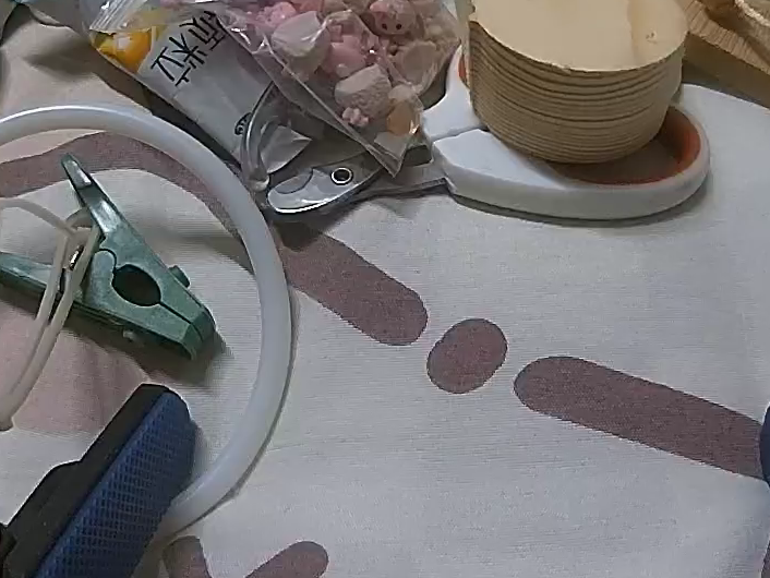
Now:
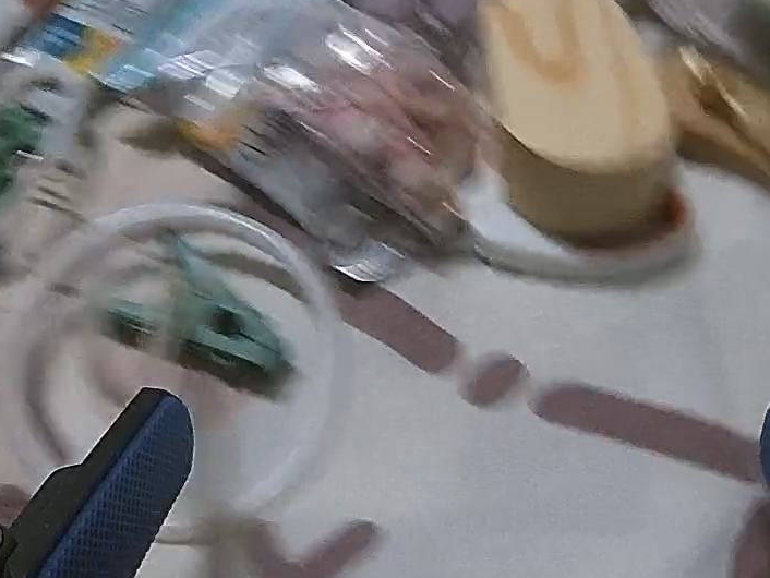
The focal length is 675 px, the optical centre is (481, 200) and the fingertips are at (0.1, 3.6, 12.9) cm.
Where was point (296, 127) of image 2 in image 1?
[223, 32]
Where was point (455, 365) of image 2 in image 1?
[418, 336]
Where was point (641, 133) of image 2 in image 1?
[646, 37]
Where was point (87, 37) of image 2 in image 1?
out of view
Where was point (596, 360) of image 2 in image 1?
[590, 326]
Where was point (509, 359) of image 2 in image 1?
[485, 326]
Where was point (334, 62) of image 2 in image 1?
out of view
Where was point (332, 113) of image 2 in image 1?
[267, 15]
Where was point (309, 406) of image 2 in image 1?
[240, 394]
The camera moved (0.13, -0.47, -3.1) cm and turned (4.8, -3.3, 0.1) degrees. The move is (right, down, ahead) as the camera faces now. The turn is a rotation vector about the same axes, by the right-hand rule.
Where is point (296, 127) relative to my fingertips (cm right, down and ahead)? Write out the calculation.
In image 1: (223, 32)
Lens distortion: too large to triangulate
Depth: about 16.9 cm
Right of the camera: about -4.8 cm
Down from the camera: about -1.9 cm
From the fingertips = (right, down, depth) - fingertips = (-4.8, -1.9, 16.9) - (0.1, 3.6, 12.9) = (-4.9, -5.5, 4.0) cm
Between the fingers? no
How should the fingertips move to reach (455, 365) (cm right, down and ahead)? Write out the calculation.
In image 1: (418, 336)
Lens distortion: too large to triangulate
Depth: about 14.3 cm
Right of the camera = (x - centre x) * depth / focal length = (455 - 481) * 14.3 / 675 = -0.6 cm
Down from the camera = (y - centre y) * depth / focal length = (365 - 200) * 14.3 / 675 = 3.5 cm
From the fingertips = (right, down, depth) - fingertips = (-0.6, 3.5, 14.3) - (0.1, 3.6, 12.9) = (-0.7, -0.1, 1.4) cm
Between the fingers? maybe
